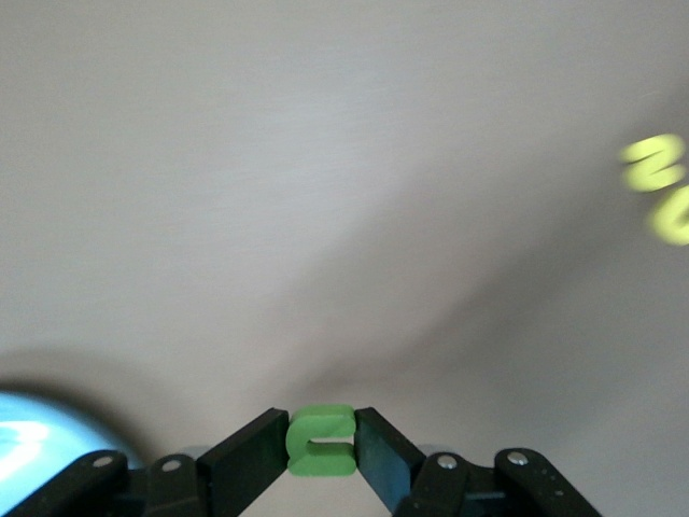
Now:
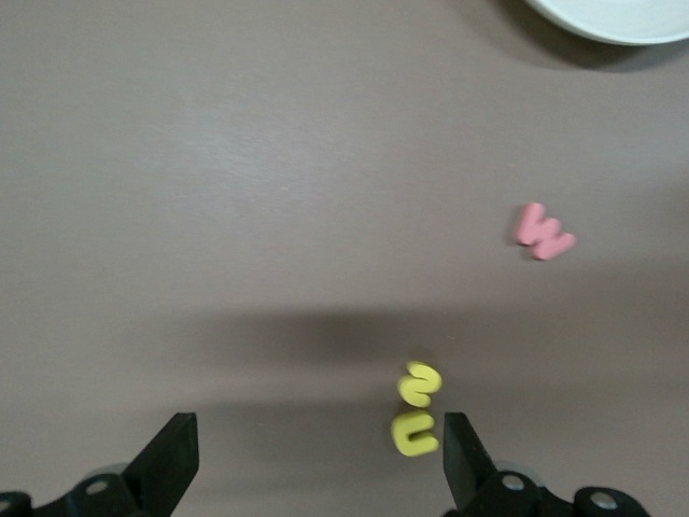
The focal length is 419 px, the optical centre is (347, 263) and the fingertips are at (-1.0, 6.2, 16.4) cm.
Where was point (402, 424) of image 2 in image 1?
[660, 214]
